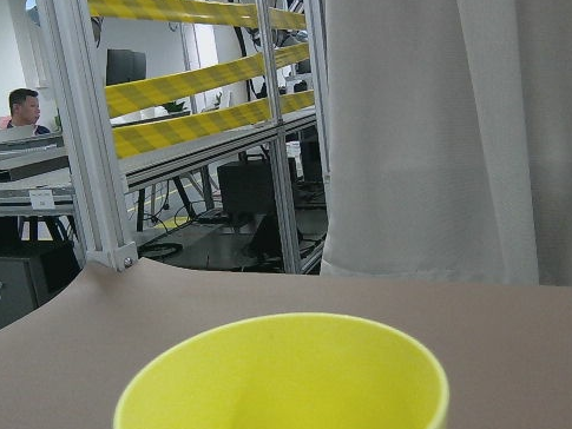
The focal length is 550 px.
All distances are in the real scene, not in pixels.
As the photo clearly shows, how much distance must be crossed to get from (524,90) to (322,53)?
343mm

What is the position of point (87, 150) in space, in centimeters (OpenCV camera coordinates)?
(-16.8, -5.4, 45.5)

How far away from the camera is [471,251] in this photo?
97.9 centimetres

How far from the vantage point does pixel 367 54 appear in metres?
0.950

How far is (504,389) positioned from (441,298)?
0.106 meters

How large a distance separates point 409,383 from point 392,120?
0.873 metres

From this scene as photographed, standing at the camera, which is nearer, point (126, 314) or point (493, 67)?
point (126, 314)

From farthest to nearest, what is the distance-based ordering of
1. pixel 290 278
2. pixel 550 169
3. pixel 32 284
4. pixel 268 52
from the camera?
pixel 268 52, pixel 32 284, pixel 550 169, pixel 290 278

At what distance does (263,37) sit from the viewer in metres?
2.171

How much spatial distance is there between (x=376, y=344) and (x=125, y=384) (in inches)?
8.20

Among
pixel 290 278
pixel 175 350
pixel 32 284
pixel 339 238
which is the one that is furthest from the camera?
pixel 32 284

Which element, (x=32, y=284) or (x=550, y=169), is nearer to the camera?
(x=550, y=169)

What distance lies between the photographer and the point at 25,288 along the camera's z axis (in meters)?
1.867

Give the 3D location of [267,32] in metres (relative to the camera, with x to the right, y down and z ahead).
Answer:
(-0.075, -0.729, 2.164)

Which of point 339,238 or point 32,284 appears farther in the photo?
point 32,284

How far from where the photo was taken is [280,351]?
6.57 inches

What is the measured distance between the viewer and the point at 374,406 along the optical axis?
0.510ft

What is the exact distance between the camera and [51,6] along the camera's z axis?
43.0 centimetres

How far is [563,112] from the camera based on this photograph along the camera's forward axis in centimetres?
88.1

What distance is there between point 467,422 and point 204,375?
145 millimetres

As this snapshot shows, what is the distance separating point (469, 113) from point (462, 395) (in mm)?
737

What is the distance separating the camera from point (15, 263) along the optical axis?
184.9 centimetres

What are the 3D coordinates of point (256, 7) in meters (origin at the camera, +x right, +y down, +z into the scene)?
(-0.118, -0.828, 2.156)
